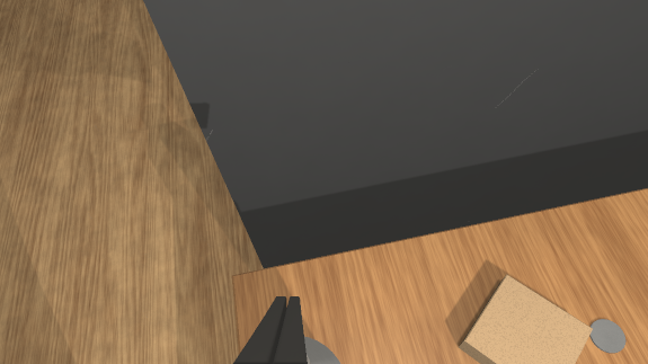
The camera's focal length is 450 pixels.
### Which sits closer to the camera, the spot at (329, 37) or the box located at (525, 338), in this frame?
Comparing the spot at (329, 37) and the box located at (525, 338), the smaller distance from the camera belongs to the box located at (525, 338).

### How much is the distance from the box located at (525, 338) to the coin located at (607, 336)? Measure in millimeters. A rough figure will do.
The real-world distance between the box located at (525, 338) and the coin located at (607, 336) is approximately 75mm.

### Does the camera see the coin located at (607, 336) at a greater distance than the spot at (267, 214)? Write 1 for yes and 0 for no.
0

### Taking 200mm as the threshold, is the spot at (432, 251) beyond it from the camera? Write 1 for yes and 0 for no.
1

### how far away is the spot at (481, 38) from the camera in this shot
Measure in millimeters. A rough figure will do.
Relative to the camera, the spot at (481, 38) sits at a depth of 421mm.

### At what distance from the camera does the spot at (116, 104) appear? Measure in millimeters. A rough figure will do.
From the viewpoint of this photo, the spot at (116, 104) is 1543mm away.

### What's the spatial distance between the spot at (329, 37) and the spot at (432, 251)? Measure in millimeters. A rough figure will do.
In the real scene, the spot at (329, 37) and the spot at (432, 251) are separated by 206mm, point to point.

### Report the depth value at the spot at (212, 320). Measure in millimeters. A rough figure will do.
The camera is separated from the spot at (212, 320) by 1120mm.

